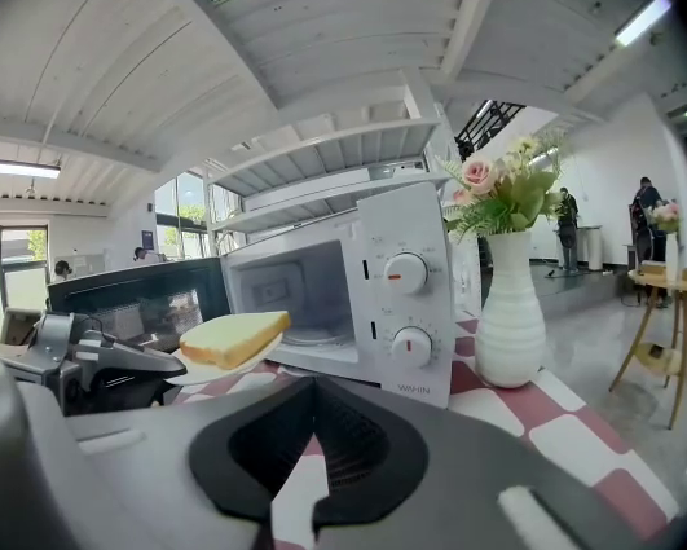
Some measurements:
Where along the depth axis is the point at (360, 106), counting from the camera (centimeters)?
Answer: 177.6
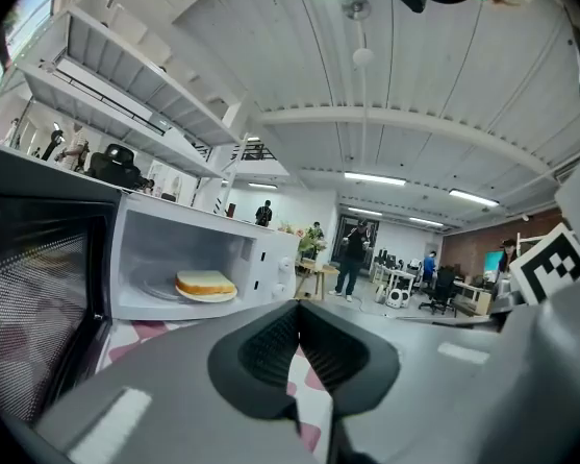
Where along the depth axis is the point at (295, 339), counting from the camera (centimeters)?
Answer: 9.6
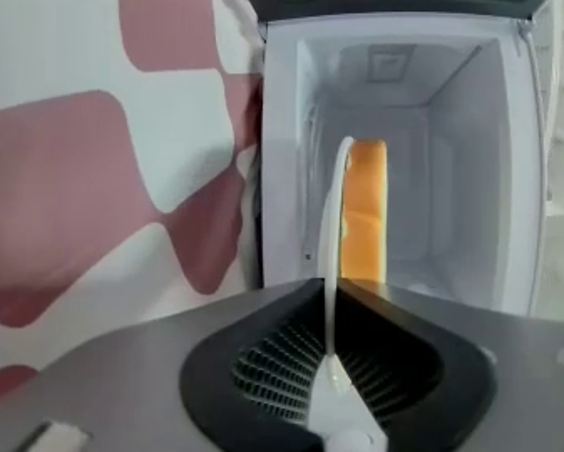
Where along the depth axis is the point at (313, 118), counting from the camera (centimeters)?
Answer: 23.3
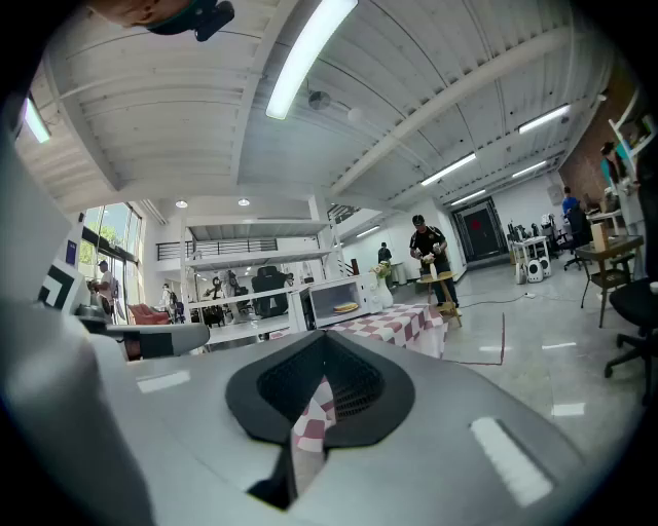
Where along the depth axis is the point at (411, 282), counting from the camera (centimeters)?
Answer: 458.4
